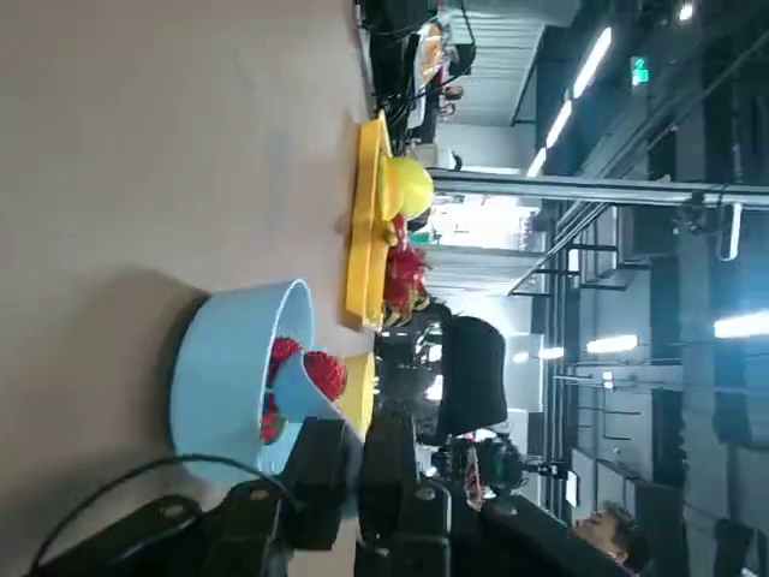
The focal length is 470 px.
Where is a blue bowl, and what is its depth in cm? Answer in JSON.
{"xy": [220, 373], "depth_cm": 19.9}
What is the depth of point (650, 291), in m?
5.361
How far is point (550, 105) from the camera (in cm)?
592.2
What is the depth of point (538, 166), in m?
6.181
